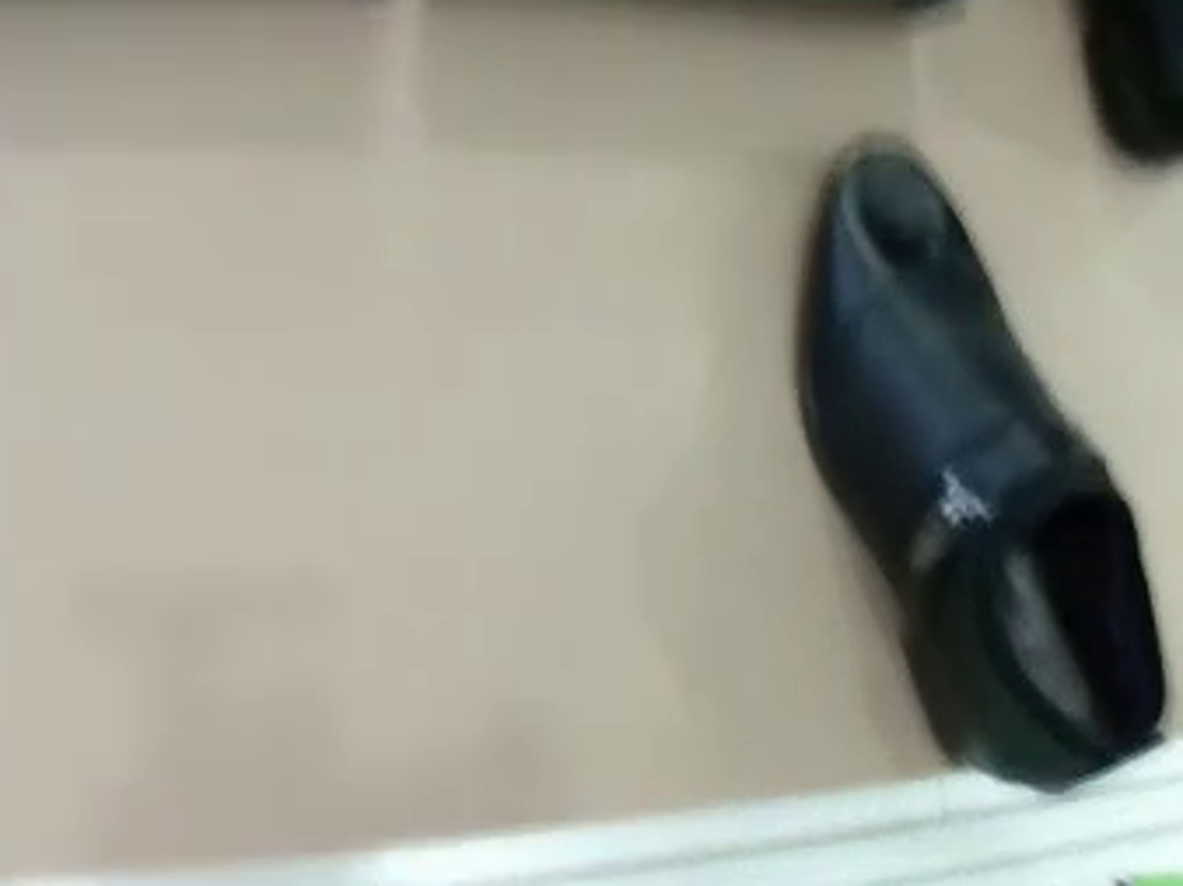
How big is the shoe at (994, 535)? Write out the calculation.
Real size ≈ 25.7 cm
Opposite edges: (833, 172), (1098, 770)
Size in the image = √((1098 − 833)² + (770 − 172)²) = 654 px
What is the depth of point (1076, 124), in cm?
57.5
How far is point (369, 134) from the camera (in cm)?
45.2
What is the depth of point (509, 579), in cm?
46.7
